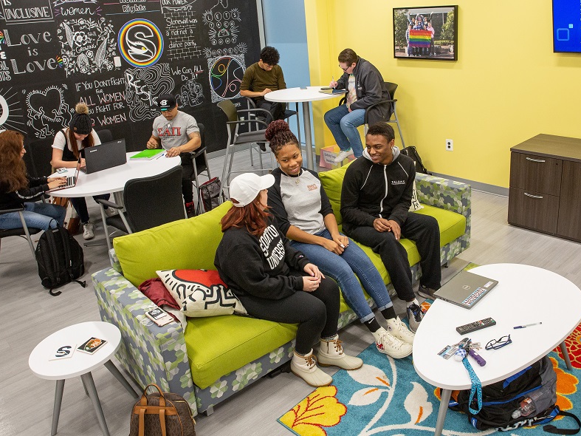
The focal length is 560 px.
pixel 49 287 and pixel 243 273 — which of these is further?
pixel 49 287

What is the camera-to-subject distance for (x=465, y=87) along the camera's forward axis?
5.39 metres

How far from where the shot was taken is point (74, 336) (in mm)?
2799

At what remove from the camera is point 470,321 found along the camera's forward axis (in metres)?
2.65

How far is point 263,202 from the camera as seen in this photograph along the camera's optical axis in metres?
2.95

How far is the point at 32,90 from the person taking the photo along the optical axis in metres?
5.98

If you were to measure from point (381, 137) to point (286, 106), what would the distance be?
10.7 ft

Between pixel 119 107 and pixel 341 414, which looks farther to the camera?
pixel 119 107

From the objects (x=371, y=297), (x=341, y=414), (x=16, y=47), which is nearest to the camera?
(x=341, y=414)

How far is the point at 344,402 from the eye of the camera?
9.38 ft

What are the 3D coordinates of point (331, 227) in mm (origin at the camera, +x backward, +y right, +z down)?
(-3495, 257, 57)

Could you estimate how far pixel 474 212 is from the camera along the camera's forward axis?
505cm

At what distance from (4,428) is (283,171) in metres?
2.03

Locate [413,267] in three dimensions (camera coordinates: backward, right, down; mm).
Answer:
(-3634, 792, 317)

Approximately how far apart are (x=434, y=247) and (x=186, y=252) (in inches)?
60.9

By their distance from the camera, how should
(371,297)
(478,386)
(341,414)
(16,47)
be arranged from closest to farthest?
(478,386) < (341,414) < (371,297) < (16,47)

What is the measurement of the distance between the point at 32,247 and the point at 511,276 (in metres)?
3.63

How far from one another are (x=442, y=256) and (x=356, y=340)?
0.95m

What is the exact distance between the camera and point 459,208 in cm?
392

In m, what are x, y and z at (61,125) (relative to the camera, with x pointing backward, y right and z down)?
(-6.24, -2.50, -1.01)

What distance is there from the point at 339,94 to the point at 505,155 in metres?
1.72

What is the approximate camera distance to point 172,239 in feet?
10.2

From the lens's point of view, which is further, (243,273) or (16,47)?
(16,47)
